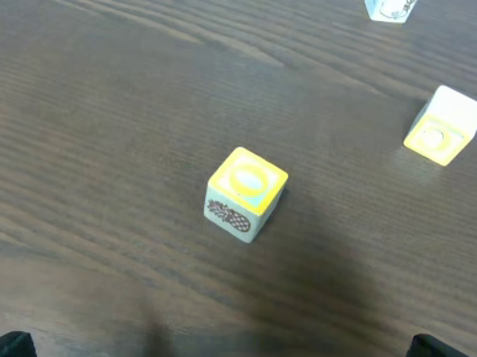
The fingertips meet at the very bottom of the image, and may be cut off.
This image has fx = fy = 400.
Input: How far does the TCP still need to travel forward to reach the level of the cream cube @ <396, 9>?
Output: about 282mm
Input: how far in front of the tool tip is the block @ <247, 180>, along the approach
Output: about 108mm
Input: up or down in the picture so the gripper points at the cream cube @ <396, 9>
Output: up
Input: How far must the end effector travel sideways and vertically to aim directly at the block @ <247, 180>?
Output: right by 15mm / up by 2mm
